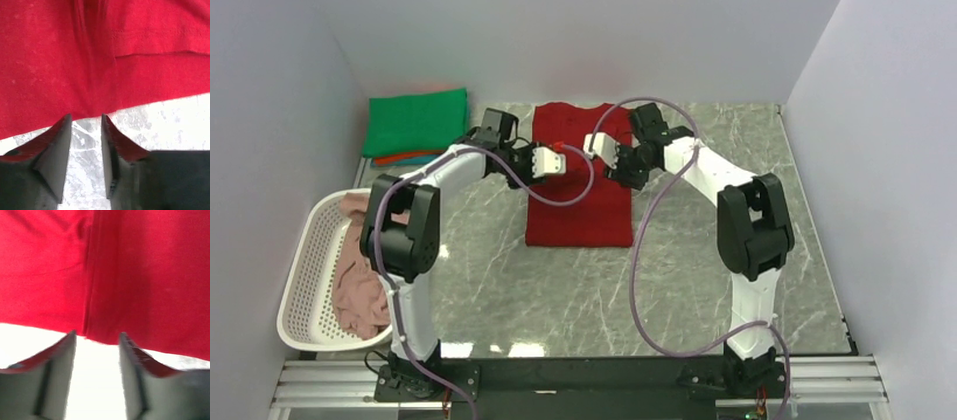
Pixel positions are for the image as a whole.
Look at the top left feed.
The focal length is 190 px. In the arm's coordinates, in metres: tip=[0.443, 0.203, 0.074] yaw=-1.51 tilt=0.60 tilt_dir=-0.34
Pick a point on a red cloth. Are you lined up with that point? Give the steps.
Red cloth: pixel (7, 53)
Where the gripper would land if lowered vertically: (75, 99)
Error right in the image ≈ -0.058 m
Error up in the image ≈ 0.049 m
Image right, in the arm's axes = (cos(yaw), sin(yaw)) = (cos(-1.51), sin(-1.51)) = (0.061, -0.998)
Image up, in the arm's axes = (-sin(yaw), cos(yaw)) = (0.998, 0.061)
Move = error right × image right + error up × image up = -0.058 × (0.061, -0.998) + 0.049 × (0.998, 0.061) = (0.045, 0.061) m
Goal = tip + move = (0.443, 0.203) + (0.045, 0.061) = (0.488, 0.264) m
Distance to move = √(0.045² + 0.061²) = 0.076 m
Lined up (within 0.02 m)? 0.076 ≥ 0.02, so no
